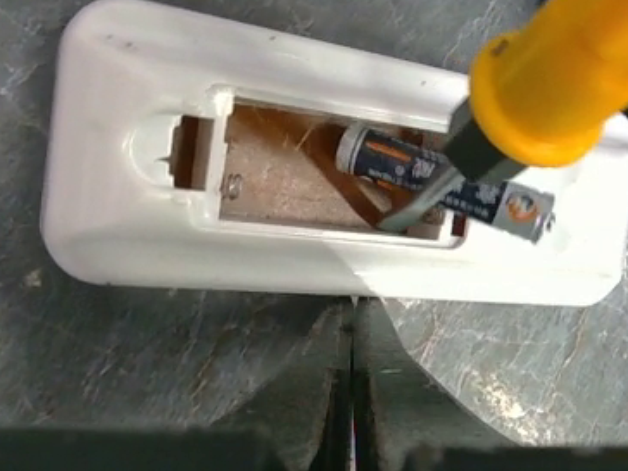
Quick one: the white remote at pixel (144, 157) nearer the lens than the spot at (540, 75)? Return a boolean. false
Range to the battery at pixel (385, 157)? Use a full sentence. The depth of the battery at pixel (385, 157) is 12.5 centimetres.
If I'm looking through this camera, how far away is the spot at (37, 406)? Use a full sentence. In camera coordinates, the spot at (37, 406) has a depth of 13.1 centimetres.
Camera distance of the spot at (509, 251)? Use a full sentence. Looking through the camera, the spot at (509, 251) is about 14.2 centimetres away.
